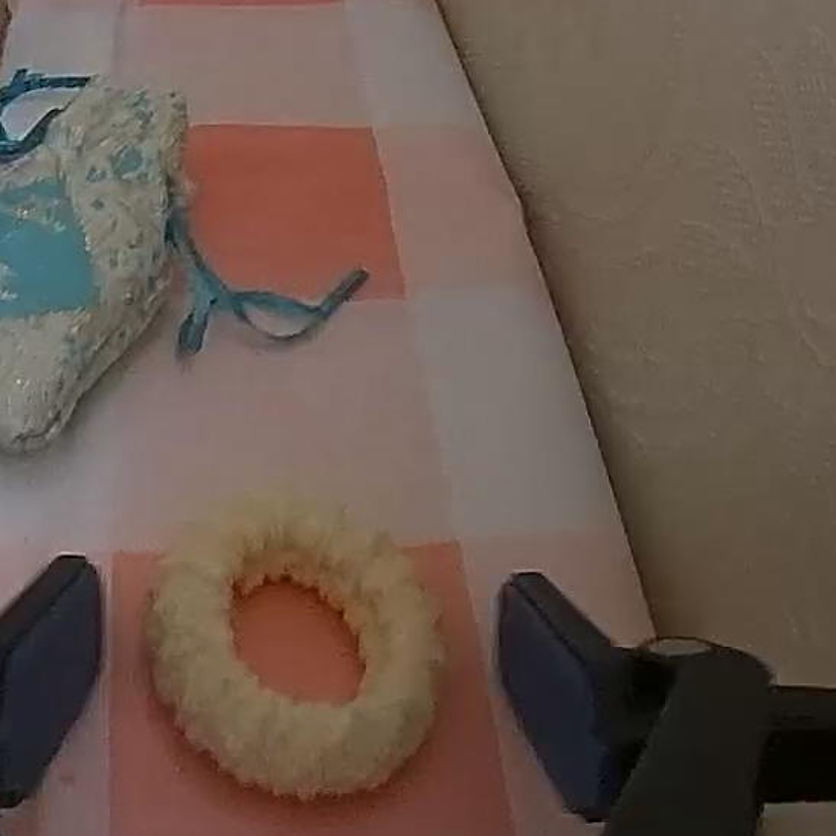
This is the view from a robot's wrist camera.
**Question:** For my lab report, what is the width of the cream scrunchie at (278,743)? Write numbers in words.
**Answer:** Four centimetres

